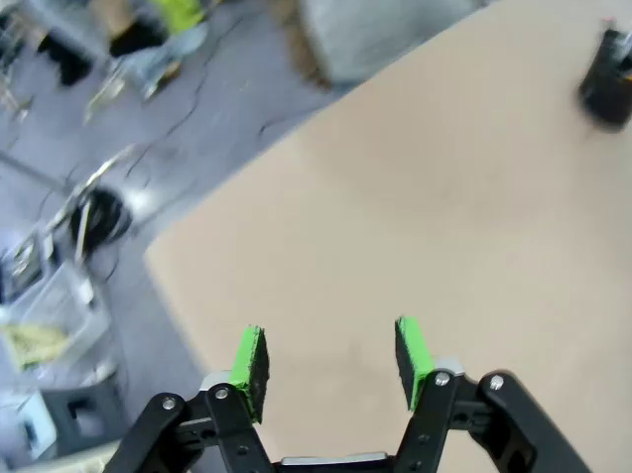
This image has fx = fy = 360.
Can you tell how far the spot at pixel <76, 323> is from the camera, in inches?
59.1 in
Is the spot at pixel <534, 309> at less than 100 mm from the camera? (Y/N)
N
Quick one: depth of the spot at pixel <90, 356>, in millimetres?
1448 mm
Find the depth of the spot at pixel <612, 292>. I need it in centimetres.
27.0 cm
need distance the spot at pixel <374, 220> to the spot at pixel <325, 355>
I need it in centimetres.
13.9 cm
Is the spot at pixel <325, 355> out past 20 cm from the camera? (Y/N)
Y
